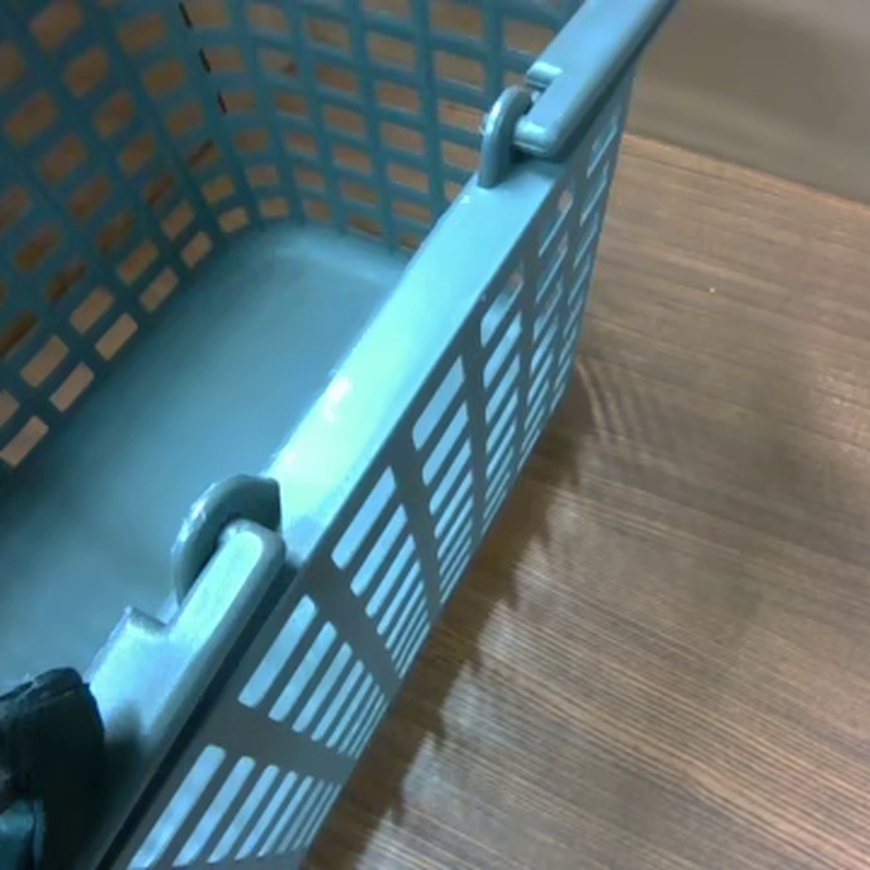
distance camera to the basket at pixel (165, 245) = 445mm
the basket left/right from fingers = 197mm to the left
